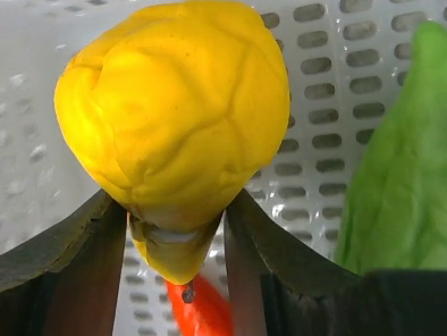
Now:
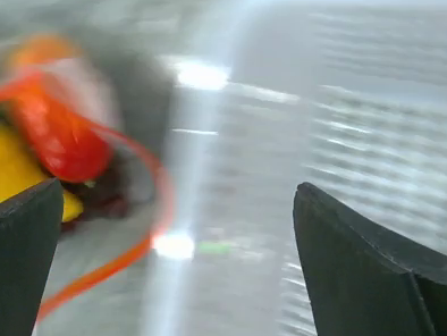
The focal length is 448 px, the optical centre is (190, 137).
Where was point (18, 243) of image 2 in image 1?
on the gripper
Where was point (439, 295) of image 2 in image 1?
on the gripper
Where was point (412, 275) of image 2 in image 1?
on the gripper
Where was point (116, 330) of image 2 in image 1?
out of view
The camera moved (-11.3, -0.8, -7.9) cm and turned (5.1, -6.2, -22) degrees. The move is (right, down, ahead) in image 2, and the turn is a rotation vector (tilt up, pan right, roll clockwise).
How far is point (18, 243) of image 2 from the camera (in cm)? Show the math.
In image 1: it moves with the camera, so can't triangulate
Depth by eye ≈ 11.4 cm
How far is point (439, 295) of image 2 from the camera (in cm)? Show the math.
In image 1: it moves with the camera, so can't triangulate
Depth by eye ≈ 6.1 cm
